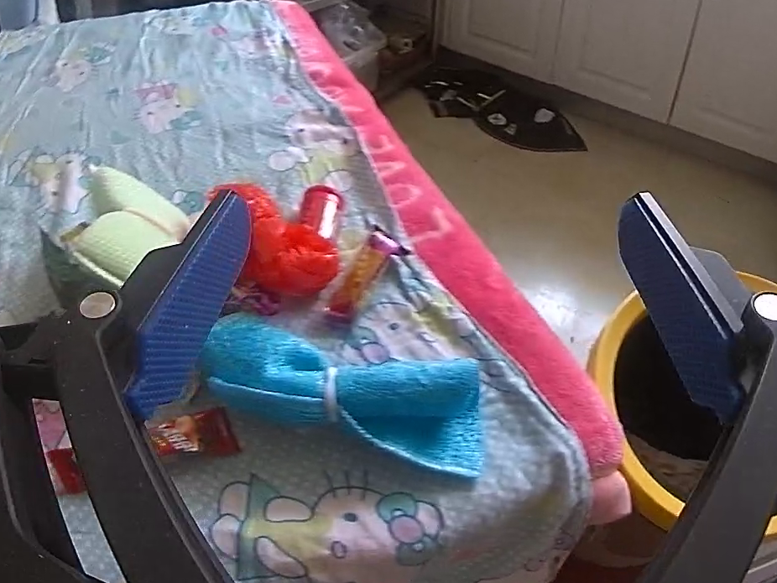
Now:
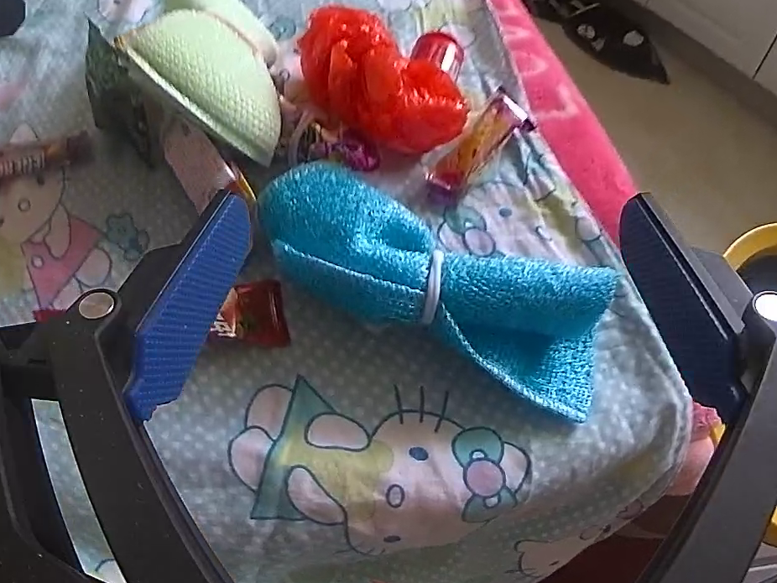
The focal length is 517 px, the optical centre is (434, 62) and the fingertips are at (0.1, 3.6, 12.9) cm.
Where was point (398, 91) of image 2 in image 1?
[279, 253]
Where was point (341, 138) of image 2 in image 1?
[249, 292]
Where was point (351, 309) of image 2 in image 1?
[279, 420]
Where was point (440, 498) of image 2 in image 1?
[373, 548]
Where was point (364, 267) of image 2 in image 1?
[276, 387]
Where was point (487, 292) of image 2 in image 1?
[370, 392]
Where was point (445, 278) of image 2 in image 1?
[338, 386]
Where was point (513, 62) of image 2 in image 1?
[389, 196]
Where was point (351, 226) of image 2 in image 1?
[262, 360]
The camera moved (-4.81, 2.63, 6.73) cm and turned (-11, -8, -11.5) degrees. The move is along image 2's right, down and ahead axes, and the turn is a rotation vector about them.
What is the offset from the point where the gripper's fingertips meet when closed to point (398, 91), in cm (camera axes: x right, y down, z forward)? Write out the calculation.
In image 1: (279, 253)
Lens distortion: too large to triangulate
Depth ≈ 23.4 cm
Right of the camera = (x - centre x) · depth / focal length = (398 - 434) · 23.4 / 517 = -1.6 cm
Down from the camera = (y - centre y) · depth / focal length = (91 - 62) · 23.4 / 517 = 1.3 cm
Offset = (right, down, depth) - fingertips = (-1.6, 1.3, 23.4) - (0.1, 3.6, 12.9) = (-1.7, -2.3, 10.5) cm
Between the fingers? no
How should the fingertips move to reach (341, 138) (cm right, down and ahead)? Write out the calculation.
In image 1: (249, 292)
Lens distortion: too large to triangulate
Depth ≈ 24.9 cm
Right of the camera = (x - centre x) · depth / focal length = (341 - 434) · 24.9 / 517 = -4.5 cm
Down from the camera = (y - centre y) · depth / focal length = (138 - 62) · 24.9 / 517 = 3.7 cm
Offset = (right, down, depth) - fingertips = (-4.5, 3.7, 24.9) - (0.1, 3.6, 12.9) = (-4.6, 0.1, 12.0) cm
Between the fingers? no
